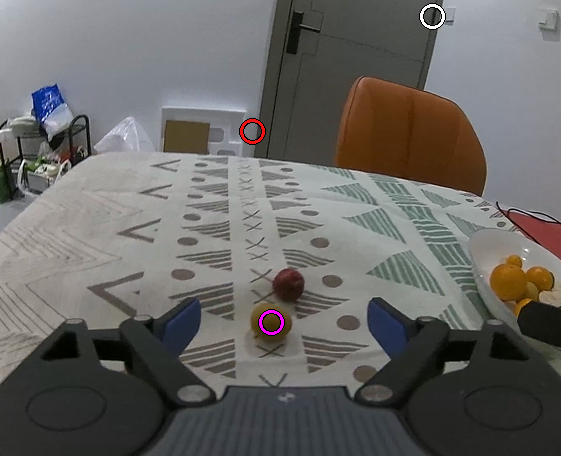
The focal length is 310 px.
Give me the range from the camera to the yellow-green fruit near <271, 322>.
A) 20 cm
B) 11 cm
A
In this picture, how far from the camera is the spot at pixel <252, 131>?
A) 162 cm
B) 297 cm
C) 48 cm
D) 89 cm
A
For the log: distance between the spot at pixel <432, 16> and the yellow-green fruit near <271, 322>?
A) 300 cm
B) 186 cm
B
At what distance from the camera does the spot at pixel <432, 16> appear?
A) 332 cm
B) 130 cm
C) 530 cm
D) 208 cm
B
